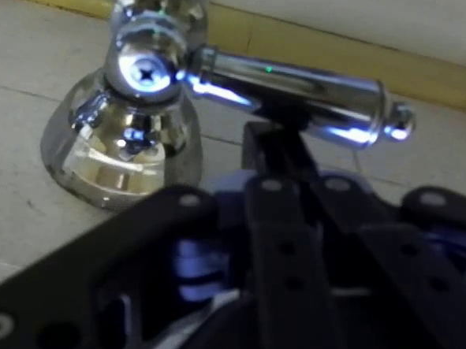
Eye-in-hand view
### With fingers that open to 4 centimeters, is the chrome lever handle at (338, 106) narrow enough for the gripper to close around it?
yes

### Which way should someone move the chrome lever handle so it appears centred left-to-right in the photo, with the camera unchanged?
left

